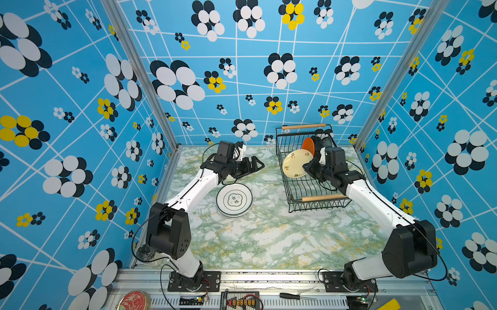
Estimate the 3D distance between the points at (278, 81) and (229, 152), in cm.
49.4
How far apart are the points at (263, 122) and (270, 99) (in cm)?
15.8
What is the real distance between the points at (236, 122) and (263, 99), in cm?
22.0
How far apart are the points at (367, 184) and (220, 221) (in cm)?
64.4
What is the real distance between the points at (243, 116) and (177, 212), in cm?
77.3
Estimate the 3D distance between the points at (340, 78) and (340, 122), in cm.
28.3
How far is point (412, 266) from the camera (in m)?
0.43
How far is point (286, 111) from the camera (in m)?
1.08
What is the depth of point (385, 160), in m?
1.01
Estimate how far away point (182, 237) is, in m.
0.46
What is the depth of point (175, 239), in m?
0.45
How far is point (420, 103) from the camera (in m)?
0.80
